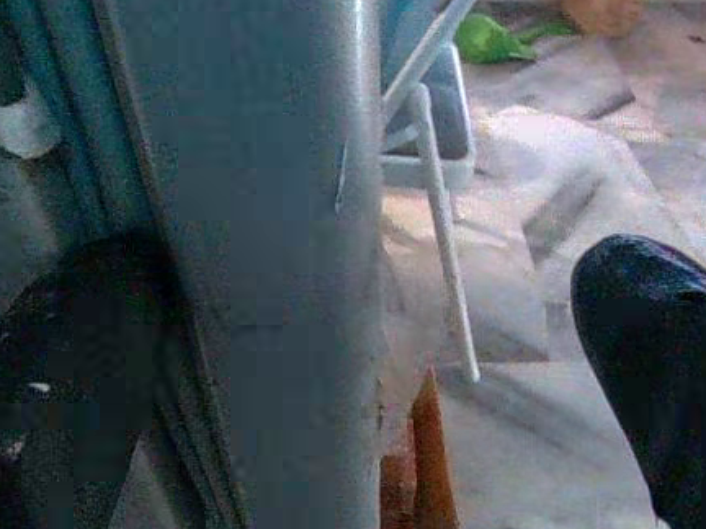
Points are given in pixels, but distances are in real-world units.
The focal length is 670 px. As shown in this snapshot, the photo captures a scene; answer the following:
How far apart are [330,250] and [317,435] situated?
42 mm

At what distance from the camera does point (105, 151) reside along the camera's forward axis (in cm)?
8.6

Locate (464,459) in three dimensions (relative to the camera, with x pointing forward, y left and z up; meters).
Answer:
(0.956, -0.158, -0.276)

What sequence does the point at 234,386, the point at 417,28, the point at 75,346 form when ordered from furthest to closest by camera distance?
1. the point at 417,28
2. the point at 234,386
3. the point at 75,346

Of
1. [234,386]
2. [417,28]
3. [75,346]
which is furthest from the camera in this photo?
[417,28]

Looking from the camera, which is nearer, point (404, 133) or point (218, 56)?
point (218, 56)

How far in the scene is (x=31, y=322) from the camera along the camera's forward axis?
2.77 inches

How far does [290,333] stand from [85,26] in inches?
2.00

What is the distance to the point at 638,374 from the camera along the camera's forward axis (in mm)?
85

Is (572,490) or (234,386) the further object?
(572,490)

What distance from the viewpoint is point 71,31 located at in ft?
0.25

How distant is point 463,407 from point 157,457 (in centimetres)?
93.0

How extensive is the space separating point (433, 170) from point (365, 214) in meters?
0.70

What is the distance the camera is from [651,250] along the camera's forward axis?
96 millimetres

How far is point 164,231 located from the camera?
9.0 cm

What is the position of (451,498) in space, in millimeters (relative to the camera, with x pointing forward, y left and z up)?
(838, -122, -290)

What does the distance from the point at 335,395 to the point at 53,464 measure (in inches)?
2.18

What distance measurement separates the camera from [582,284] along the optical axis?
0.10 m

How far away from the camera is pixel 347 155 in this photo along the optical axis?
0.09 metres

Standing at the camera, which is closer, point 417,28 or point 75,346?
point 75,346

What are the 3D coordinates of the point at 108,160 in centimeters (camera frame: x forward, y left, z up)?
(8.6, 3.2, 1.4)

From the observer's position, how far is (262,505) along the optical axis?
5.35 inches

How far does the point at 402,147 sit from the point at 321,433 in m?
0.70
